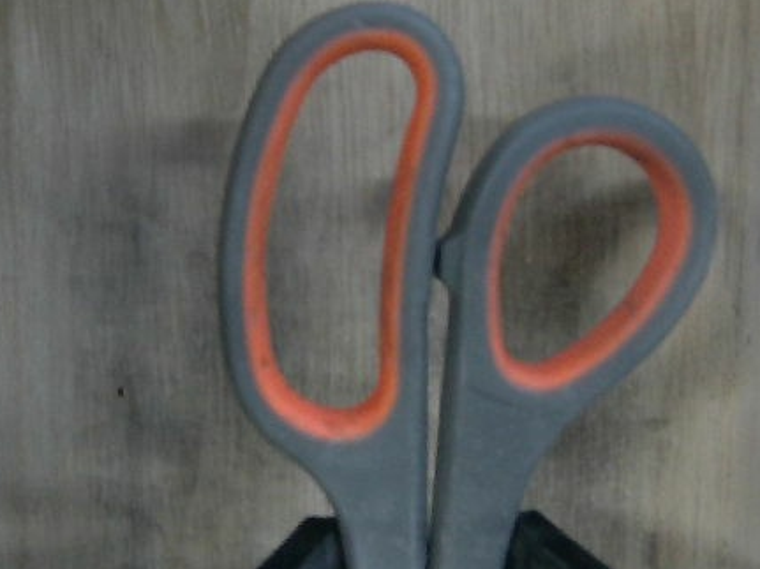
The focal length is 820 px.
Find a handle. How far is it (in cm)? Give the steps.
Location: (364, 451)
Endpoints: (220, 310), (426, 327)
Size in pixels = √((426 - 220)² + (327 - 310)²) = 207 px
Physical size ≈ 3.5 cm
Depth = focal length · physical size / size in pixels = 820 · 3.5 / 207 = 13.9 cm
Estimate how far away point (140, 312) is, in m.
0.18
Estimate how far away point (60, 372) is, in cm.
18.5
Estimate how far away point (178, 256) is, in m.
0.18
